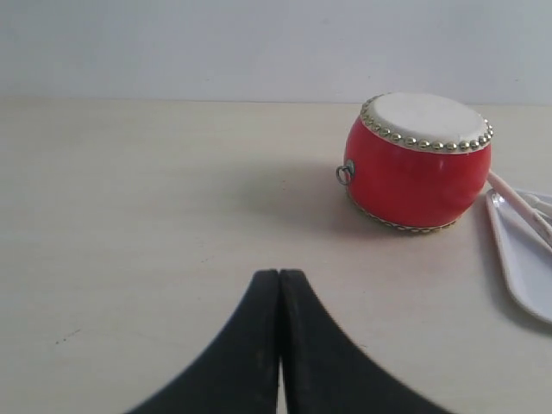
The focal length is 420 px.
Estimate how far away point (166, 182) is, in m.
0.477
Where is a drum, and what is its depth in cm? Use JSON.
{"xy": [418, 163], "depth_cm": 37.5}
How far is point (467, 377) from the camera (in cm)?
30.0
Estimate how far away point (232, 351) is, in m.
0.077
